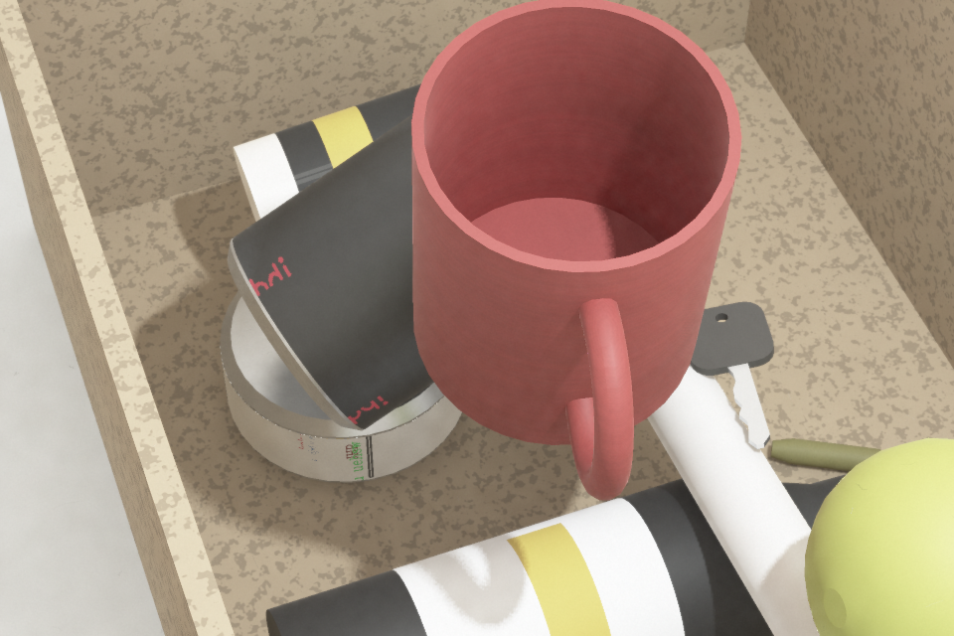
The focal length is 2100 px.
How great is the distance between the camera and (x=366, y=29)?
768mm

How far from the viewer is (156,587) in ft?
2.104

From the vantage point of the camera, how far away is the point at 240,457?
724 millimetres

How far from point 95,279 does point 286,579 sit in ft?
0.563

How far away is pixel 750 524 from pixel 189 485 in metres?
0.210

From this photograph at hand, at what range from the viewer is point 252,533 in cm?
70.5

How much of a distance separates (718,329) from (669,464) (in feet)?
0.261

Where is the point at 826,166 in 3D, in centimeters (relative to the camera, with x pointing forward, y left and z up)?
(80.6, -13.4, 5.8)

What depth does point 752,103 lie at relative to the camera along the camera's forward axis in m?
0.829

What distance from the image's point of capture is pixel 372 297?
0.631m

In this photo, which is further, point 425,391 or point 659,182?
point 425,391

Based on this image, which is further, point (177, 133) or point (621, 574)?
point (177, 133)

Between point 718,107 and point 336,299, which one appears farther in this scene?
point 336,299

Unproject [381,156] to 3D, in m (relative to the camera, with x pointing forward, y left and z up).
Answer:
(0.644, 0.029, 0.050)

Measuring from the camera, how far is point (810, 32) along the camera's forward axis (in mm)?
785

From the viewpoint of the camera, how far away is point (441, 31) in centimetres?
78.3

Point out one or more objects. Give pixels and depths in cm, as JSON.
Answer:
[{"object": "mug", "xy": [570, 182], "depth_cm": 61.6}]

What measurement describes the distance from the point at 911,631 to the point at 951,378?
0.818 ft
